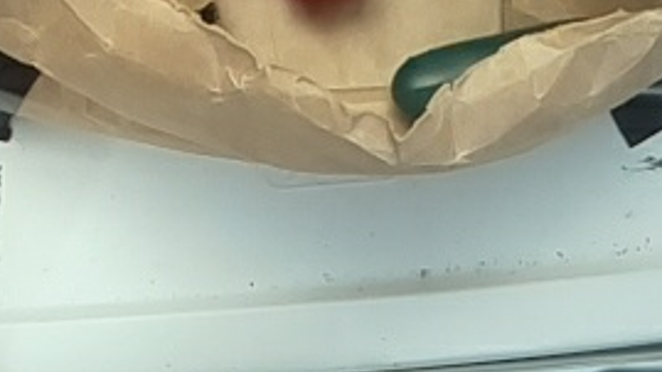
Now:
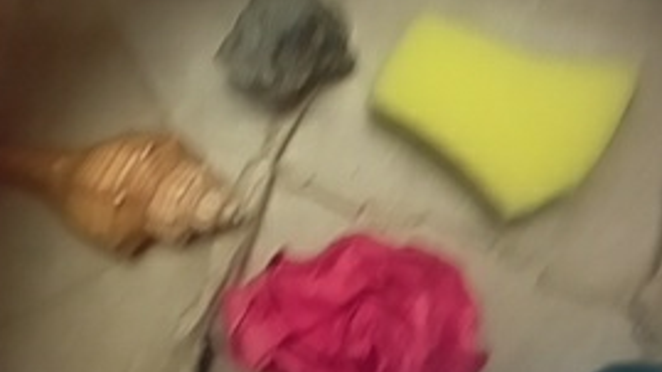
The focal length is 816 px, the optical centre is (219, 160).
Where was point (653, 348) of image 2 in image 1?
out of view
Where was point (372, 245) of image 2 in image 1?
out of view
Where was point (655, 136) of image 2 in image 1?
out of view
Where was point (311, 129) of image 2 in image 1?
out of view
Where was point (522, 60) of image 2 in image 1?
out of view
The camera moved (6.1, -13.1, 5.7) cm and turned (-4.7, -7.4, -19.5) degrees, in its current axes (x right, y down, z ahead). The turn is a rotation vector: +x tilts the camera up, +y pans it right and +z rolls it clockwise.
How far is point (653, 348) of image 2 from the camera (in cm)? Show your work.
Match in image 1: out of view, so can't triangulate
Depth ≈ 20.7 cm
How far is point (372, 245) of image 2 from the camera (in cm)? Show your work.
Match in image 1: out of view, so can't triangulate
Depth ≈ 19.8 cm
